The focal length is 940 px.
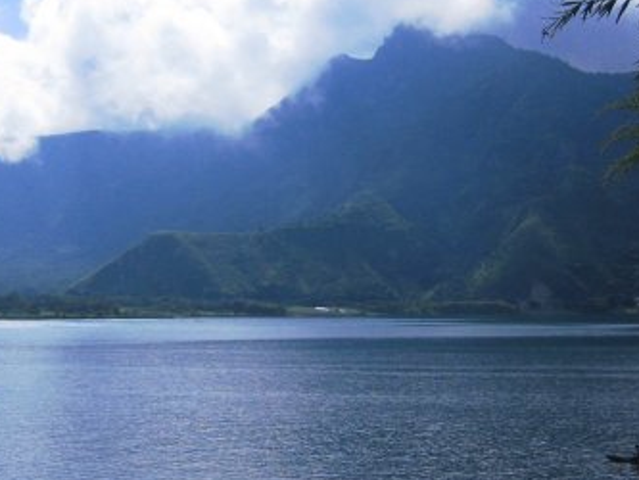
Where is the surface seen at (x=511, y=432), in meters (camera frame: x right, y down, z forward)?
(14.13, 14.26, 69.90)

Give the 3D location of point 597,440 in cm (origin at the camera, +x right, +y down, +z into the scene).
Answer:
(1942, 1405, 6649)

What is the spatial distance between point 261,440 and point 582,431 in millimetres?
24197

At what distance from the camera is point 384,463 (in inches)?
2241

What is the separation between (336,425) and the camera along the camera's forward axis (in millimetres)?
75151

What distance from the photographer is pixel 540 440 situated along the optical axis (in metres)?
66.5

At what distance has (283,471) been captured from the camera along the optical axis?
54.2 meters

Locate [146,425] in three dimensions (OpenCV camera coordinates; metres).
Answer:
(-13.98, 14.97, 75.09)

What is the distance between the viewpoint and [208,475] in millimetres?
52827

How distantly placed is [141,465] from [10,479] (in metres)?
7.97

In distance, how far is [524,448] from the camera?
62.9m

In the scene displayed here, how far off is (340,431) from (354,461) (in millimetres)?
13847

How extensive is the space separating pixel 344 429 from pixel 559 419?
18.3 m

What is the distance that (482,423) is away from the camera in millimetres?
75017

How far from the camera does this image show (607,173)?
41.6ft

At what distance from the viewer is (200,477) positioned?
5218 cm
